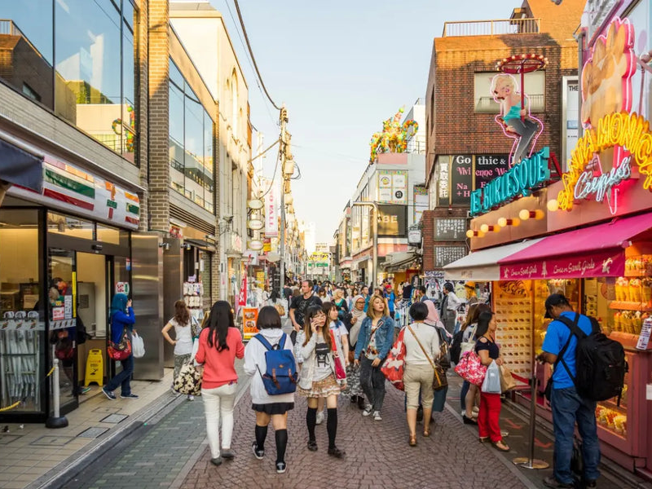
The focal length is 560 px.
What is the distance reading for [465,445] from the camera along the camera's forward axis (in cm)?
699

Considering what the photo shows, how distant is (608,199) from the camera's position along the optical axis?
699cm

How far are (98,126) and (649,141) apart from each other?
8.82 metres

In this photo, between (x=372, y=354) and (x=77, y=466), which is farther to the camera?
(x=372, y=354)

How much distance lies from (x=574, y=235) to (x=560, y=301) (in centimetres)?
243

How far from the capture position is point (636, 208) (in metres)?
6.53

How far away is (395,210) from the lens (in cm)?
4280

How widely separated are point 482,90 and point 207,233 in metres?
13.0

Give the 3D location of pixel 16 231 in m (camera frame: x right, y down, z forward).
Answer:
(-4.40, -0.18, 8.02)

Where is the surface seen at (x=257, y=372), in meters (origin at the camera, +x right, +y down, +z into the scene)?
(-0.72, 1.37, 5.98)

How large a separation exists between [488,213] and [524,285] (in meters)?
3.23

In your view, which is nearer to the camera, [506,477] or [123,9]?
[506,477]

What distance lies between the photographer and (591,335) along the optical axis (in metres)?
5.43

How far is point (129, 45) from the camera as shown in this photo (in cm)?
1215

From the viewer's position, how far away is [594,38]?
11.0m

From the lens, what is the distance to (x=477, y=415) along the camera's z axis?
785cm

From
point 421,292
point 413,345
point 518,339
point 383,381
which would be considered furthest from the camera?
point 421,292

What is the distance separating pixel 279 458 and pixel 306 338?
1364 millimetres

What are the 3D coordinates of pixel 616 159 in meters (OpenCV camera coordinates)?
(3.44, -1.01, 6.60)

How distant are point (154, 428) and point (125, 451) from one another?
1.11 metres

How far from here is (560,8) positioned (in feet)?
84.8

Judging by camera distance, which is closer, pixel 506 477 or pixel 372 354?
pixel 506 477

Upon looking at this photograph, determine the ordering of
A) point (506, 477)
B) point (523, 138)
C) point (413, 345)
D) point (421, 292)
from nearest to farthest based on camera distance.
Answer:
point (506, 477)
point (413, 345)
point (523, 138)
point (421, 292)
